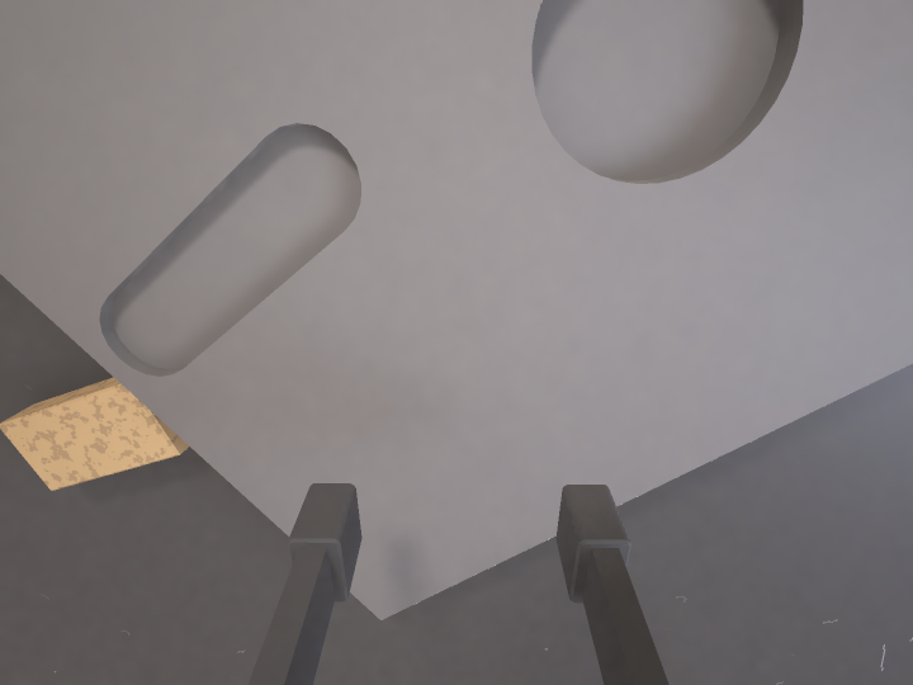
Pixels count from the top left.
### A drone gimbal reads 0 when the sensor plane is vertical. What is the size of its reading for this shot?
Approximately 66°

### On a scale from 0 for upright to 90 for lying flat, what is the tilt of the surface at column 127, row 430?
Approximately 90°

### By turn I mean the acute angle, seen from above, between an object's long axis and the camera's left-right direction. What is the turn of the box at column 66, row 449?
Approximately 20°

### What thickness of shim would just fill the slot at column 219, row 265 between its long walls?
Approximately 27 mm

